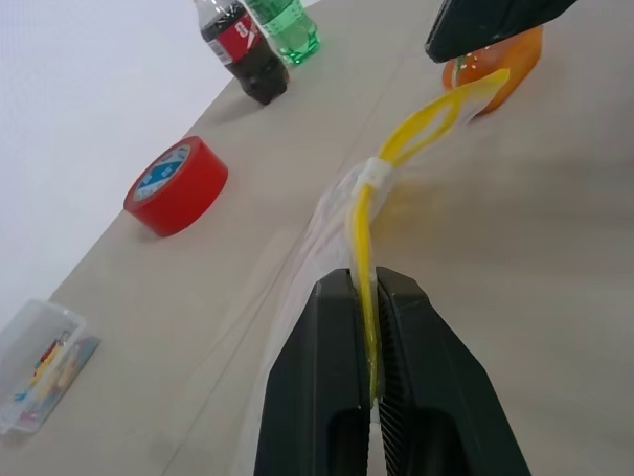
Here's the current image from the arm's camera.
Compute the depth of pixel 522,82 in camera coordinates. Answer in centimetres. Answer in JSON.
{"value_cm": 25.9}
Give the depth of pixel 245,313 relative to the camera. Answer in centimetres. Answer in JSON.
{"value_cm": 27.9}
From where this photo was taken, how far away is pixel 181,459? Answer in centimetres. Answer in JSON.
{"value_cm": 22.6}
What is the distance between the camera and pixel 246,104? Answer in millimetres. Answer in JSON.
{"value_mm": 592}
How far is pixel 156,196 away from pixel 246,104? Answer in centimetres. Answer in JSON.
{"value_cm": 24.2}
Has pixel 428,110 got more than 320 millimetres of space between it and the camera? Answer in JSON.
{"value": false}
